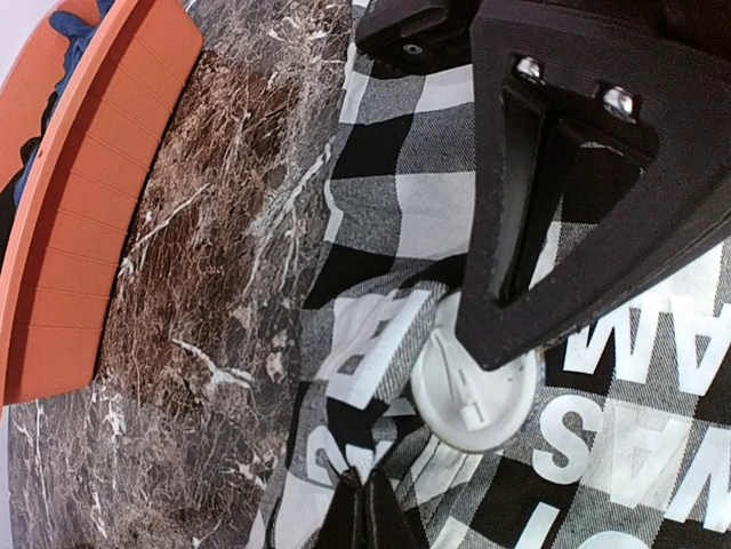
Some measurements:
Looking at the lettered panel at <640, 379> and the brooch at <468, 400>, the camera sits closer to the brooch.
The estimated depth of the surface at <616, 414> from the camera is 5 inches.
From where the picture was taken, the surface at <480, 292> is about 3 inches away.
